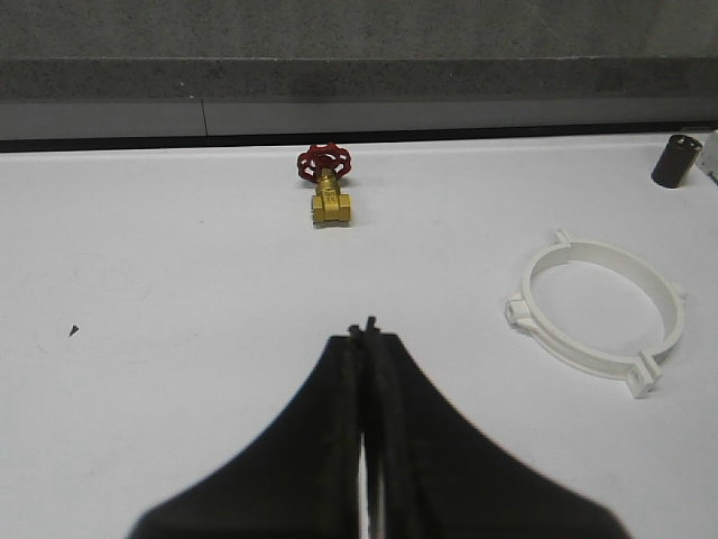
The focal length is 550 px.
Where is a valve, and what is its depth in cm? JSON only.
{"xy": [322, 163], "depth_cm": 51.7}
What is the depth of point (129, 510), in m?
0.312
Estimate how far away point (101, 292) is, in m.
0.428
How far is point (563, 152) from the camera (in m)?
0.610
